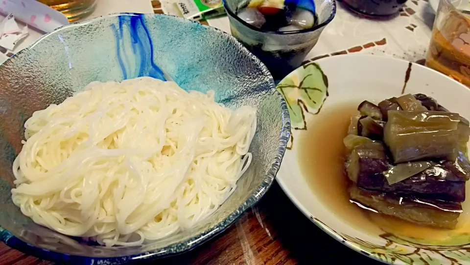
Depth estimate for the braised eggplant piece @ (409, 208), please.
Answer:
Approximately 344 mm.
